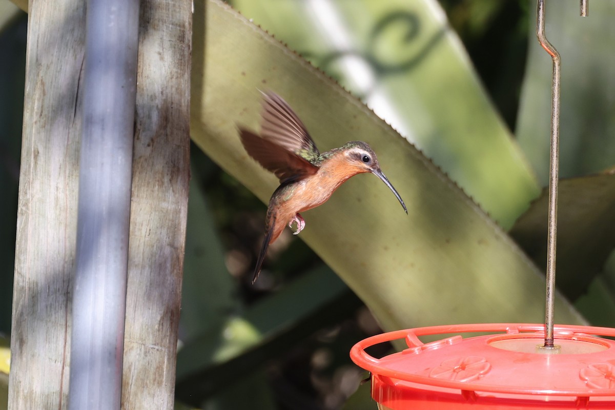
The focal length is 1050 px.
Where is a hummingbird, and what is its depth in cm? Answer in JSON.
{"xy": [300, 167], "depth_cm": 57.1}
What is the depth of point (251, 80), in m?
0.569
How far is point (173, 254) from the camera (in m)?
0.502
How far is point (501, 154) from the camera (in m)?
0.705
